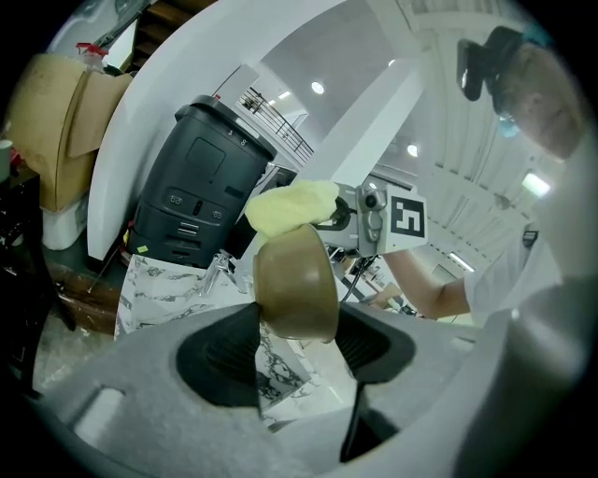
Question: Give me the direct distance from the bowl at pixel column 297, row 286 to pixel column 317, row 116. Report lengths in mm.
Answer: 6028 millimeters

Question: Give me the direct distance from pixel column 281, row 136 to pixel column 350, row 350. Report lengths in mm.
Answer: 6356 millimeters

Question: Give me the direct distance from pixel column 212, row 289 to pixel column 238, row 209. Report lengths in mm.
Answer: 531 millimeters

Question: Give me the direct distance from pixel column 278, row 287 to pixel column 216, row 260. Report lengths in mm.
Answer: 314 millimeters

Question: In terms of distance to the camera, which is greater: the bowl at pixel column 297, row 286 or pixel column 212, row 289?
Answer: Pixel column 212, row 289

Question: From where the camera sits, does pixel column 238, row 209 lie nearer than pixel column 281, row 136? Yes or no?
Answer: Yes

